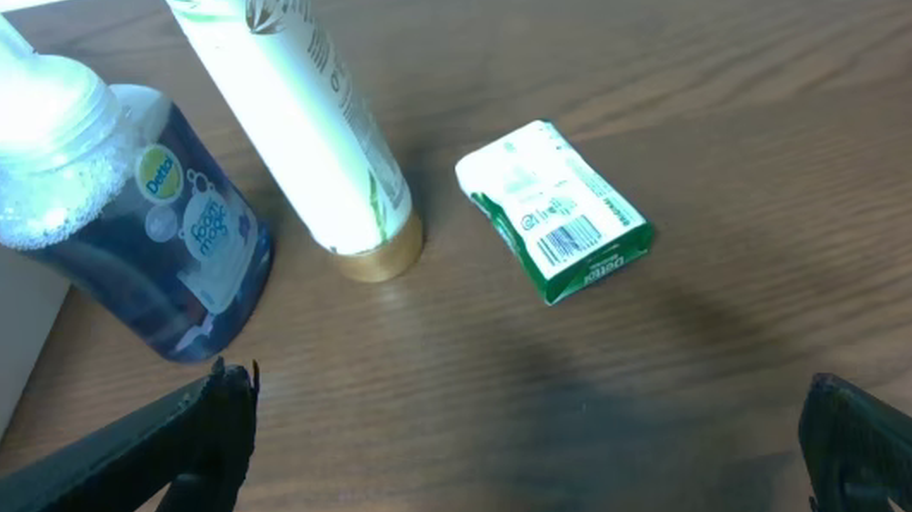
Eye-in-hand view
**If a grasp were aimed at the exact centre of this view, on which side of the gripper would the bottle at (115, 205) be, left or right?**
left

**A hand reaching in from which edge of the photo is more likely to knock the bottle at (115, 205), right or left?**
left

